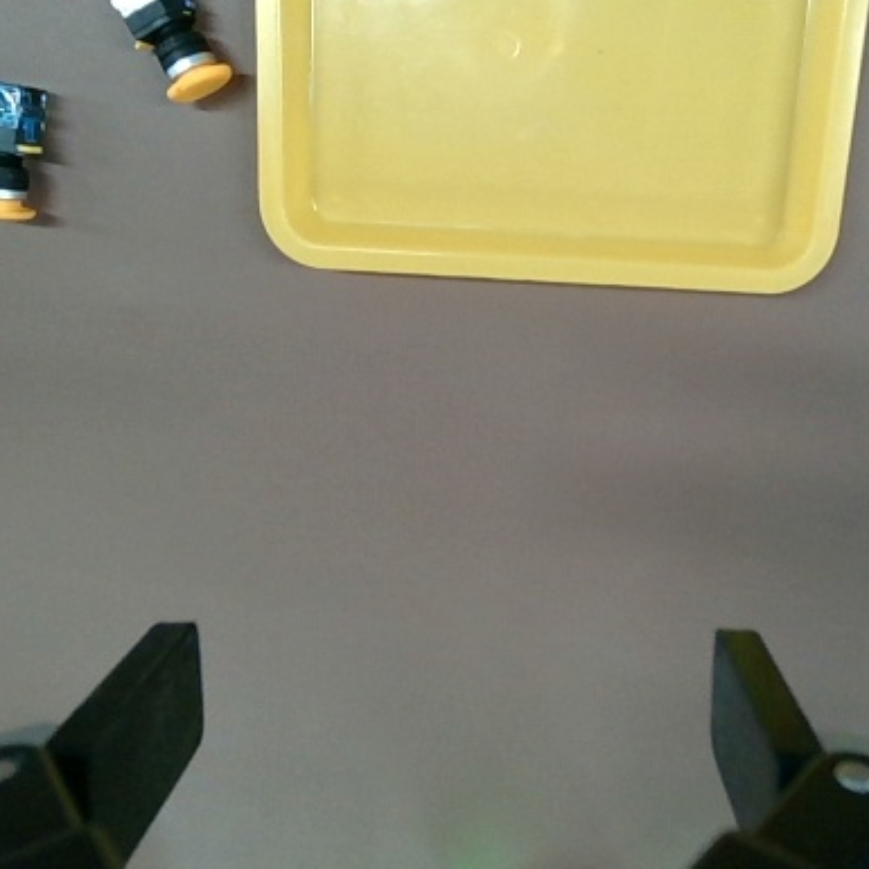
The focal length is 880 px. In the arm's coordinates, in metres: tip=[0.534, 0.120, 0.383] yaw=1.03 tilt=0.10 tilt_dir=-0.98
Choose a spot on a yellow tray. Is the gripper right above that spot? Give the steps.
Yellow tray: pixel (565, 12)
Spot straight below the gripper: (524, 300)
Offset right in the image ~ 0.026 m
Offset up in the image ~ 0.167 m
Image right, in the arm's axes = (cos(yaw), sin(yaw)) = (cos(1.03), sin(1.03)) = (0.515, 0.857)
Image up, in the arm's axes = (-sin(yaw), cos(yaw)) = (-0.857, 0.515)
Move = offset right * image right + offset up * image up = 0.026 * (0.515, 0.857) + 0.167 * (-0.857, 0.515) = (-0.130, 0.108) m
Target = tip + move = (0.534, 0.120) + (-0.130, 0.108) = (0.404, 0.228) m
Distance to move = sqrt((-0.130)**2 + 0.108**2) = 0.169 m
Lined up (within 0.02 m)? 0.169 >= 0.02, so no
